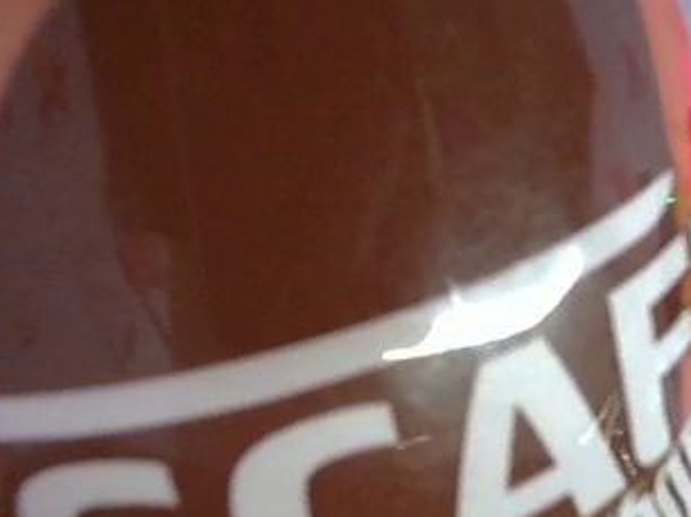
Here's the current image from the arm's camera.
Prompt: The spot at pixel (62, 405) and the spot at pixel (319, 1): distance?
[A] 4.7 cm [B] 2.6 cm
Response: [B] 2.6 cm

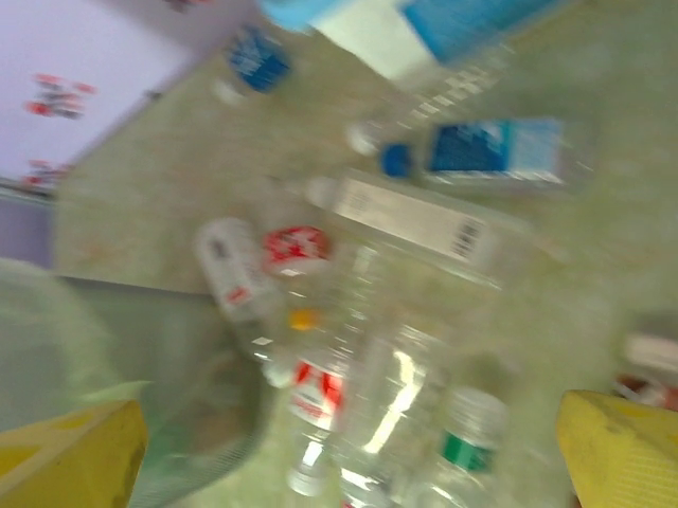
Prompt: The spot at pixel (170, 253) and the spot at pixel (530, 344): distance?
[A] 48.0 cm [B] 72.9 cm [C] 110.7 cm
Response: [A] 48.0 cm

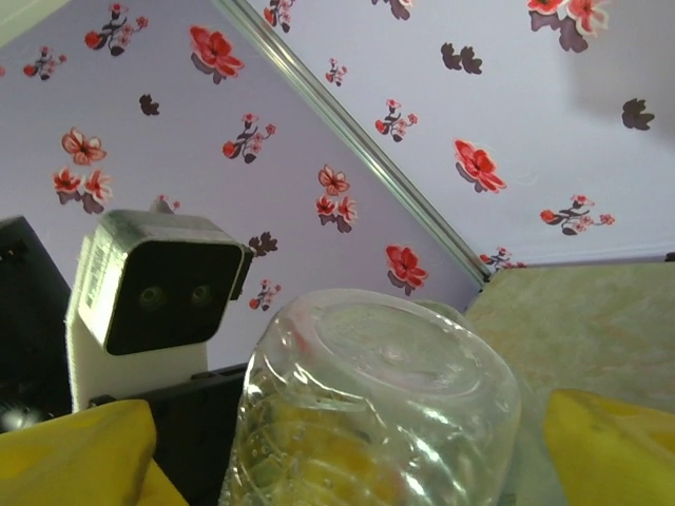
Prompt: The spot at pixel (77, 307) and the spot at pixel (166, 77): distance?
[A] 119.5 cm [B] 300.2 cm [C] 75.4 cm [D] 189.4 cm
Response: [C] 75.4 cm

